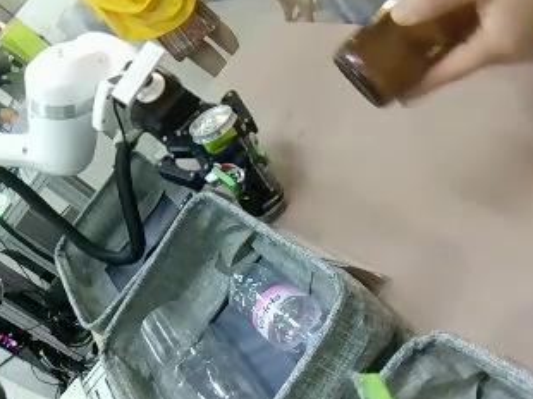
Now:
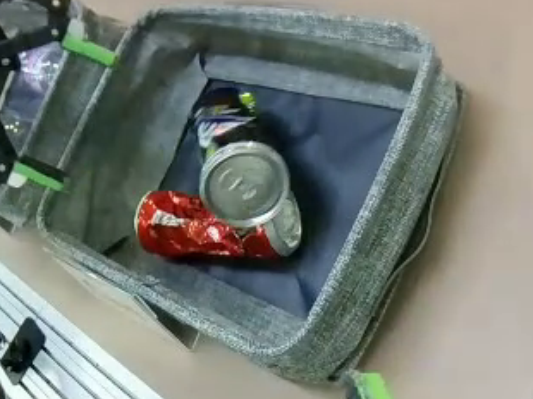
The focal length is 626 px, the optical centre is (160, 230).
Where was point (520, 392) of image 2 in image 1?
out of view
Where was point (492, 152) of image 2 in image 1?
out of view
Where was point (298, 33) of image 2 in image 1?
out of view
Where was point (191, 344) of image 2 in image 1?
out of view
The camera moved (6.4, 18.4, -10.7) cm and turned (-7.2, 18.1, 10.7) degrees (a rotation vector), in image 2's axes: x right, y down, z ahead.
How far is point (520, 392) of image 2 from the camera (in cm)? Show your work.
Match in image 1: out of view, so can't triangulate
Depth by eye ~ 30.9 cm
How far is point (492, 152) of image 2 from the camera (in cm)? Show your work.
Match in image 1: out of view, so can't triangulate
Depth by eye ~ 36.7 cm
